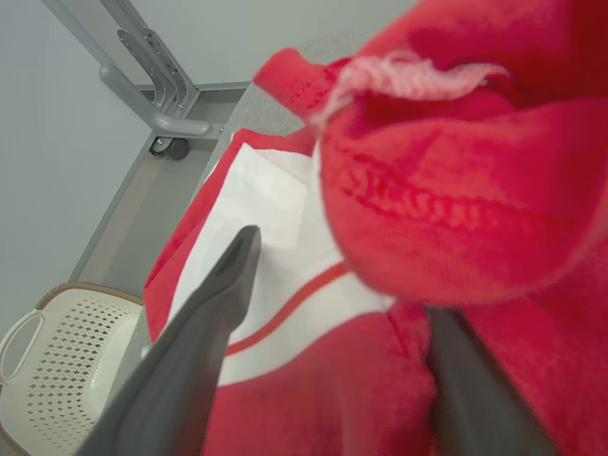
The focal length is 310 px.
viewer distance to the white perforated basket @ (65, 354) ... 53 centimeters
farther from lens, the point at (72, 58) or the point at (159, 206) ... the point at (159, 206)
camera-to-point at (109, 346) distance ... 57 centimeters
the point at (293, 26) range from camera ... 55 centimeters
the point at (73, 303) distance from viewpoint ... 53 centimeters
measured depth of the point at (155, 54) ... 67 centimeters
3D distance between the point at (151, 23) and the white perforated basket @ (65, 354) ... 67 centimeters
